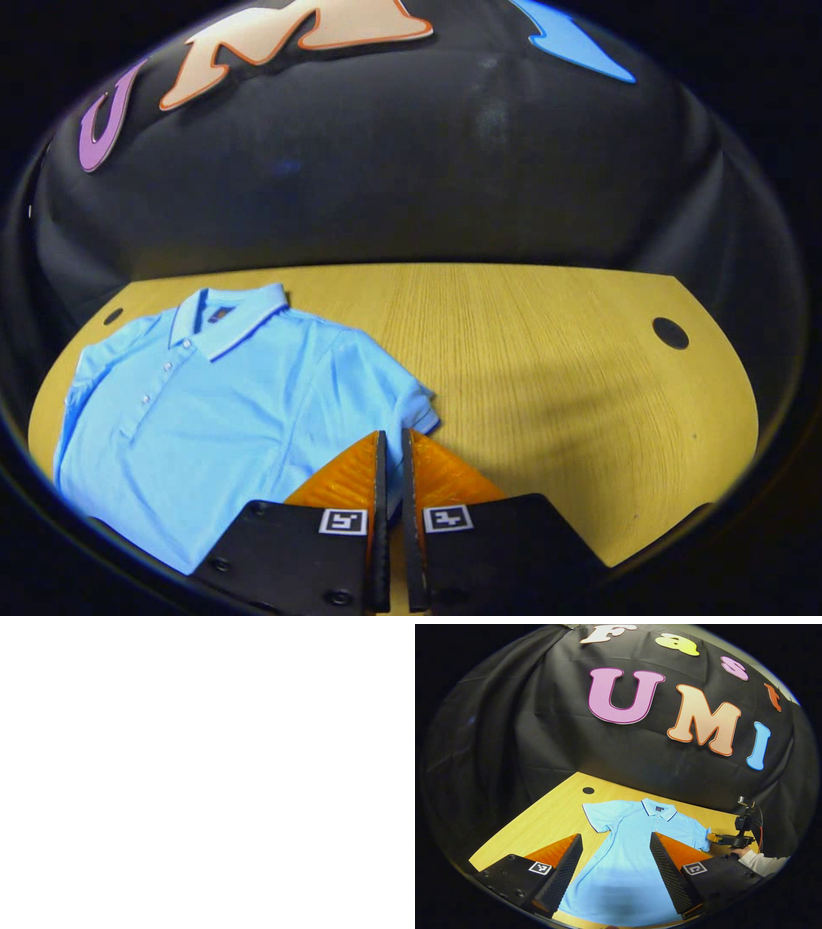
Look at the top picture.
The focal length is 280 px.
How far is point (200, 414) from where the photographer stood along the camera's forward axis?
15.7 cm

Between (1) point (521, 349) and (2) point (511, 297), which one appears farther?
(2) point (511, 297)

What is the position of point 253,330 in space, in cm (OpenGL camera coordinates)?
(-16.1, -2.7, -24.8)

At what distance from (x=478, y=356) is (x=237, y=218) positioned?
0.346 meters

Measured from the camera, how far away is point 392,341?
222 mm

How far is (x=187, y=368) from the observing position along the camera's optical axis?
0.200m

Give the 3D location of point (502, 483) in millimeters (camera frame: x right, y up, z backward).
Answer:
(54, -112, -119)

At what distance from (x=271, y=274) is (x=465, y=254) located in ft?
0.853

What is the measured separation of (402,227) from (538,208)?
0.166 meters

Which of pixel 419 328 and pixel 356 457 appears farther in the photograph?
pixel 419 328

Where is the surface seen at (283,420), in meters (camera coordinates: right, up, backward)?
(-0.090, -0.091, -0.165)

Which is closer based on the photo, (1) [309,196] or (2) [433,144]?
(2) [433,144]

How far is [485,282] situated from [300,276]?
0.224 meters

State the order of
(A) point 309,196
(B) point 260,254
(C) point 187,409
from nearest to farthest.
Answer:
(C) point 187,409, (A) point 309,196, (B) point 260,254

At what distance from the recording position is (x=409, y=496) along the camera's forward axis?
0.073 meters

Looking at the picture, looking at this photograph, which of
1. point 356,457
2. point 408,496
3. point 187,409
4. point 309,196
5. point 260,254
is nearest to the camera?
point 408,496

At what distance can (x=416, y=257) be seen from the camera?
1.111 ft

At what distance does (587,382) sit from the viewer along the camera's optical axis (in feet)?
0.554

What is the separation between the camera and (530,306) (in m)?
0.248

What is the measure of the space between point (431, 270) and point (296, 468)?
26.0 cm

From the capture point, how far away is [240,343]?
0.771 ft

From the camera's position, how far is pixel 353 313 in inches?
10.07

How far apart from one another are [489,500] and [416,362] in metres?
0.139
